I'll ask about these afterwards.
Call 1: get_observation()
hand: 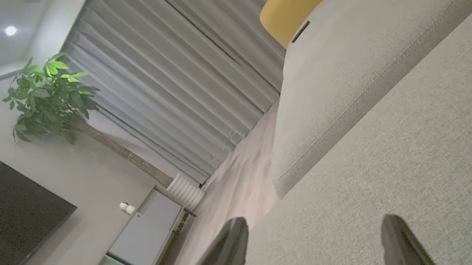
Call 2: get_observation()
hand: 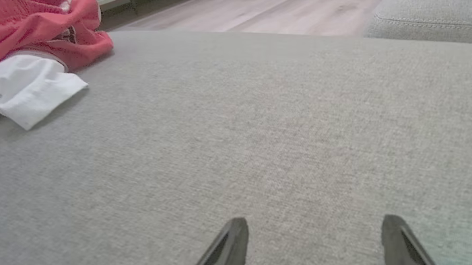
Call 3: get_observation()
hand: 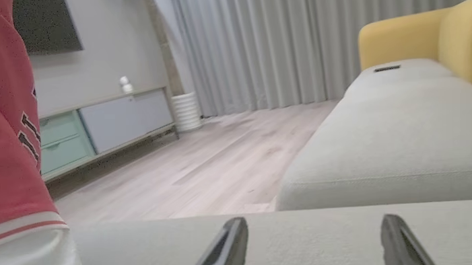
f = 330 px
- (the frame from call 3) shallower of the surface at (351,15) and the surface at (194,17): The surface at (351,15).
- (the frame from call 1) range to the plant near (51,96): 11 feet.
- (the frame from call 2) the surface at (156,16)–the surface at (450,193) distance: 8 feet.
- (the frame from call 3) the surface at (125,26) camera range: 12 feet.
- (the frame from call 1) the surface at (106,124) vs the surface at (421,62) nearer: The surface at (421,62).
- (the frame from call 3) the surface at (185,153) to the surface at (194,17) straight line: 7 feet.
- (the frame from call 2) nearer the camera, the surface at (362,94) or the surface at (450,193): The surface at (450,193).
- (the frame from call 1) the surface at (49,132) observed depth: 12 feet.
